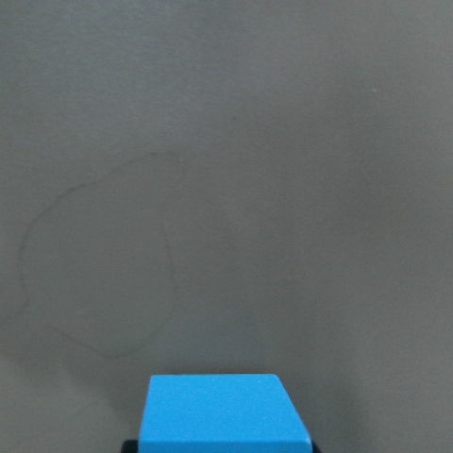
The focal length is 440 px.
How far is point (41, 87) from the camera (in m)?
0.175
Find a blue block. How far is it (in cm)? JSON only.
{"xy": [194, 412], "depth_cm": 13.4}
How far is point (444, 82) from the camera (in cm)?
17.4
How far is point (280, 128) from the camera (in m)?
0.176
